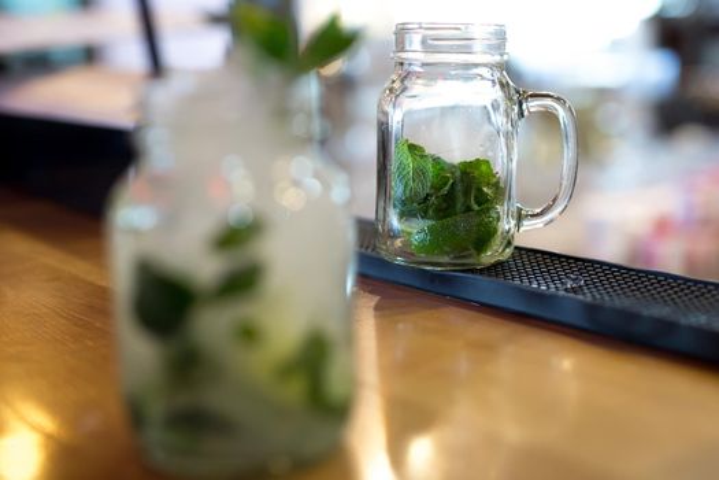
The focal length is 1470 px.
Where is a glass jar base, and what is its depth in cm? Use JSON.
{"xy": [447, 261], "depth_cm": 83.4}
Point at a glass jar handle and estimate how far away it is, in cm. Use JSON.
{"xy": [566, 161], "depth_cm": 85.0}
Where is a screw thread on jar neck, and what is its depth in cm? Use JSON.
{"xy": [449, 43], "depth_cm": 83.0}
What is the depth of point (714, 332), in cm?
71.4
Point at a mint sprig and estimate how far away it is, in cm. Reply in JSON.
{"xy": [445, 200], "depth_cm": 82.1}
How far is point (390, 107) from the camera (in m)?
0.86
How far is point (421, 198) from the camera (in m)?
0.83
